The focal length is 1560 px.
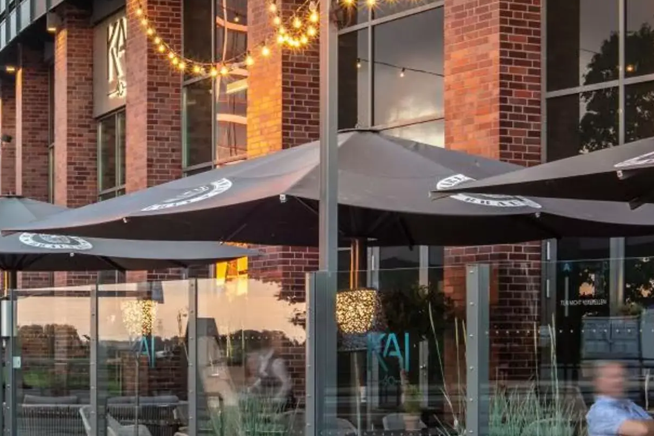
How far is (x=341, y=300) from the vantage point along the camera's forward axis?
35.0 feet

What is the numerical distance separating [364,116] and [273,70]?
68.7 inches

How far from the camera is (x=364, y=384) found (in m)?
10.5

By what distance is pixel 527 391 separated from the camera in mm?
9439

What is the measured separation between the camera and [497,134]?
51.7 ft

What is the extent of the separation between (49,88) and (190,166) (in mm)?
9358

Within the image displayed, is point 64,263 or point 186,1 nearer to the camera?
point 64,263

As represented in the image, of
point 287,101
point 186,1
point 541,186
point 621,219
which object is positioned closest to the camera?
point 541,186

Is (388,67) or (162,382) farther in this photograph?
(388,67)

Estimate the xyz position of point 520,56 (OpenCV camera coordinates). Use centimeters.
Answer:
(197, -164, 1591)

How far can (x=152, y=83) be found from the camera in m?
24.0

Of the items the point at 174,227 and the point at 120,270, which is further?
the point at 120,270

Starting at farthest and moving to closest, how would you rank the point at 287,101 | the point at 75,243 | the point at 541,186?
the point at 287,101 → the point at 75,243 → the point at 541,186

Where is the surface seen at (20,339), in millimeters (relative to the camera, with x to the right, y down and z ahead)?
(-2853, 1133, 14650)

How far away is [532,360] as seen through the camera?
30.4 feet

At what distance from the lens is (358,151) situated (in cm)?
1173

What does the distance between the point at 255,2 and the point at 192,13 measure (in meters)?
3.04

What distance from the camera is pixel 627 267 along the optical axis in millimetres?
8728

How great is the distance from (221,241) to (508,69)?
3589mm

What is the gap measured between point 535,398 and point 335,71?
2769mm

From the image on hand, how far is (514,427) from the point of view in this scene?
9.53m

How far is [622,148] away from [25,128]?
2365 cm

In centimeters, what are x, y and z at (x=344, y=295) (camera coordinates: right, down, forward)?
(12, 53, 1067)
